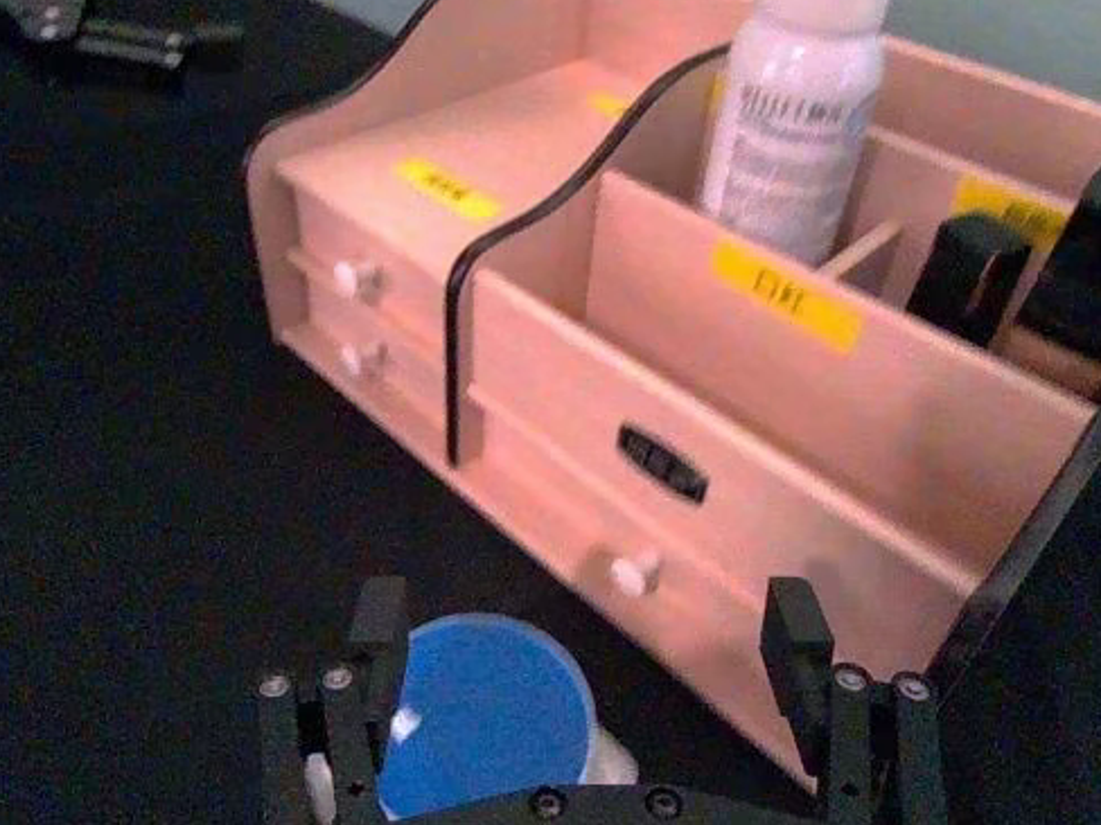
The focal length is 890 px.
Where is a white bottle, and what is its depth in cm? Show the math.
Position in the image: (804, 66)
Edges: (732, 54), (873, 93)
Span in the image = sqrt((873 - 732)**2 + (93 - 54)**2) = 146 px
Real span ~ 4.1 cm
Depth = focal length * real span / span in the image = 890 * 4.1 / 146 = 25.0 cm
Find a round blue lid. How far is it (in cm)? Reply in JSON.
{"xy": [497, 713], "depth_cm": 19.7}
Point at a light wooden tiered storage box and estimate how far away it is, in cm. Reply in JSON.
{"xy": [488, 258], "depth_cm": 27.3}
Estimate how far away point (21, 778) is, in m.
0.23
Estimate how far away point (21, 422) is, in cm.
33.2
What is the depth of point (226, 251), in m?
0.43
